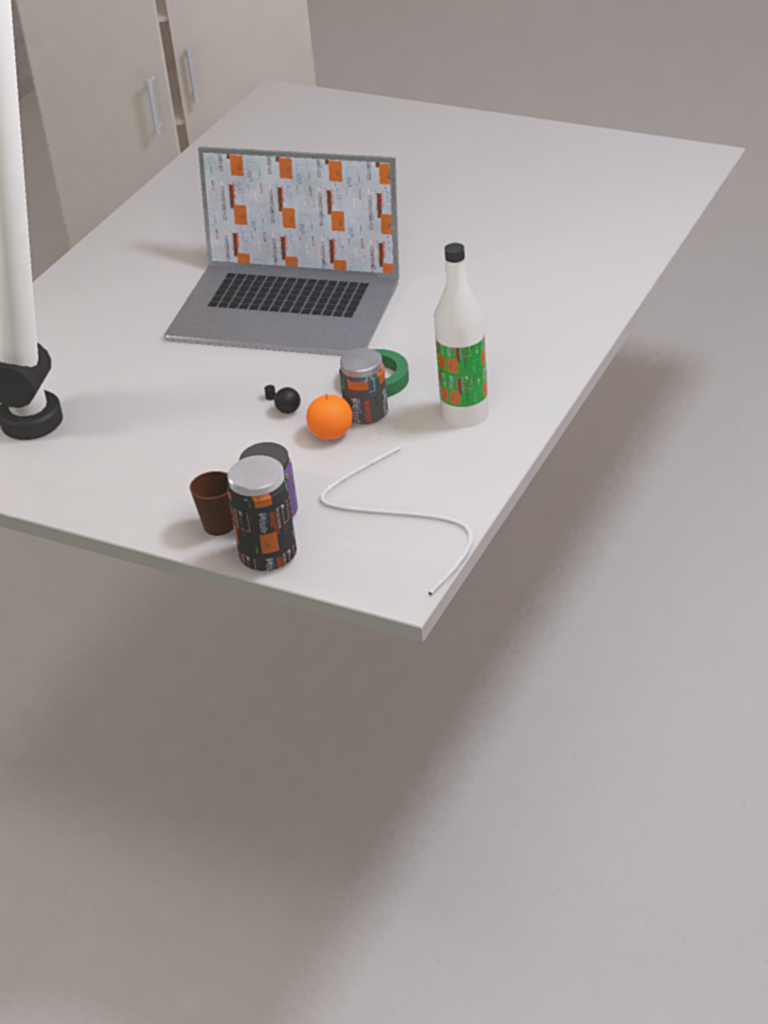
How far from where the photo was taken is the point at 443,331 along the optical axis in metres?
2.694

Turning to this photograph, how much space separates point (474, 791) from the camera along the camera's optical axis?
315.0 centimetres

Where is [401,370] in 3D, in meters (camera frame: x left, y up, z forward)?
(-0.028, 0.229, 2.891)

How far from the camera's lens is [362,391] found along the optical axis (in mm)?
2776

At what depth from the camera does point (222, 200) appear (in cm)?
315.8

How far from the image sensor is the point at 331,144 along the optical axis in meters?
3.584

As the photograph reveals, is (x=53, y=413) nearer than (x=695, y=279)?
Yes

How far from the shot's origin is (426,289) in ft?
10.252

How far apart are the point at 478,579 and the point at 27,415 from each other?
1.097 metres

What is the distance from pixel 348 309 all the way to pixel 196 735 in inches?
33.45

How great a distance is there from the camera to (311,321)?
305.1cm

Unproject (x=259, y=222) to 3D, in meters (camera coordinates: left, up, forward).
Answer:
(0.220, 0.511, 3.159)

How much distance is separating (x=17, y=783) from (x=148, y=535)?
0.824 meters

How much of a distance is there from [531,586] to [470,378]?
35.89 inches

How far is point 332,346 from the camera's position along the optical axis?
2.985 meters

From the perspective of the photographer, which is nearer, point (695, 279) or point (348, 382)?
point (348, 382)

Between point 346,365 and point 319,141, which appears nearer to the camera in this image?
point 346,365
